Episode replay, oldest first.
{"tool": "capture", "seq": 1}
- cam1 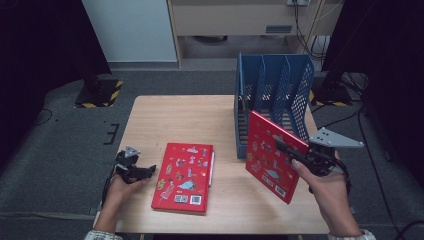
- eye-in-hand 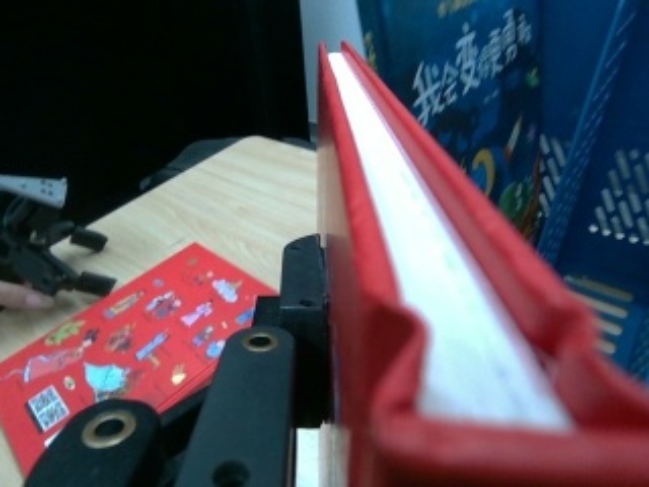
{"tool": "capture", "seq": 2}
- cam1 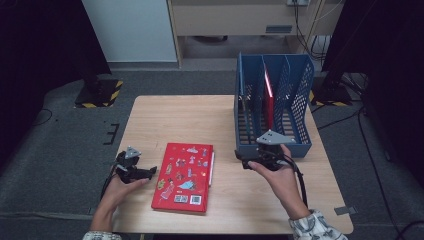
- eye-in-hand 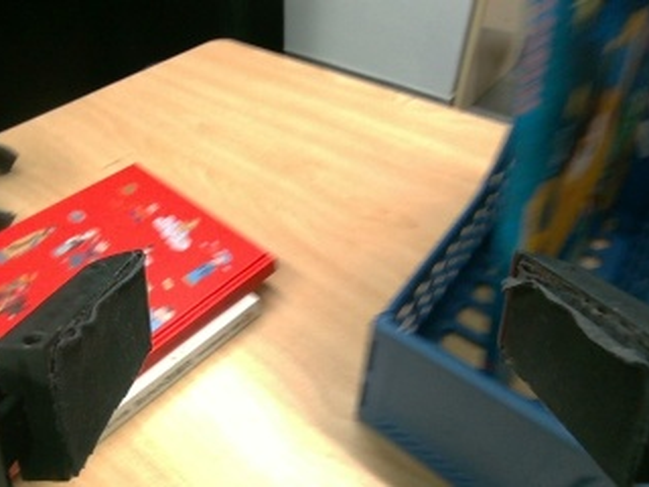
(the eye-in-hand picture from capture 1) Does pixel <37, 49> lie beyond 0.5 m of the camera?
yes

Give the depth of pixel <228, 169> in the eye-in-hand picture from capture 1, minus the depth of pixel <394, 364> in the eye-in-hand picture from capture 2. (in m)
0.516 m

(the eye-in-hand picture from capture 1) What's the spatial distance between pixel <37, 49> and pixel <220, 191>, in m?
1.043 m

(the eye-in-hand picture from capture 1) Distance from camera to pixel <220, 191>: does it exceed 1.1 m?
no

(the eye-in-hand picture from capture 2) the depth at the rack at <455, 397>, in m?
0.172 m

